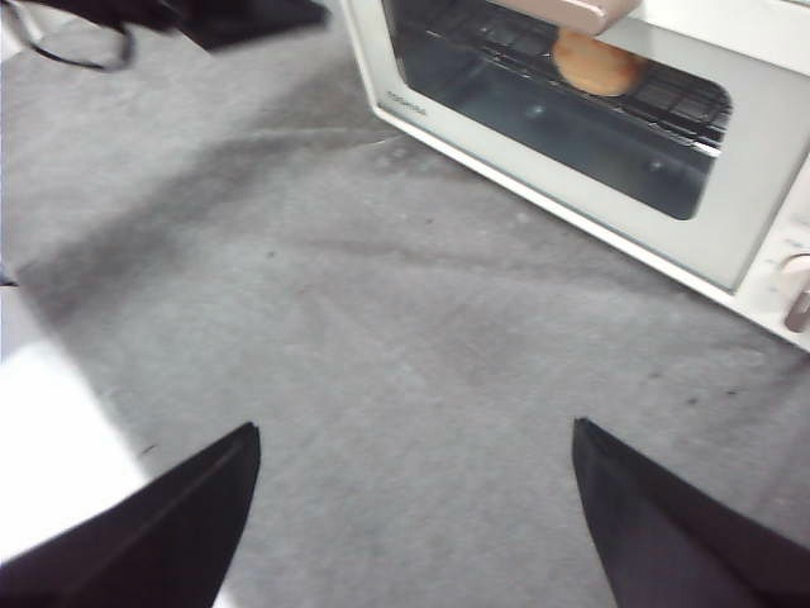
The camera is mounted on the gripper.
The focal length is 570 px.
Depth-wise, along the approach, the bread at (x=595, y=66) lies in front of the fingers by 25.1 centimetres.
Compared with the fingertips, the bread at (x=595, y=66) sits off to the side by 10.3 centimetres right.
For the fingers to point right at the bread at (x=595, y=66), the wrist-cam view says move up.
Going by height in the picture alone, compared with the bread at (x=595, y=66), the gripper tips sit lower.
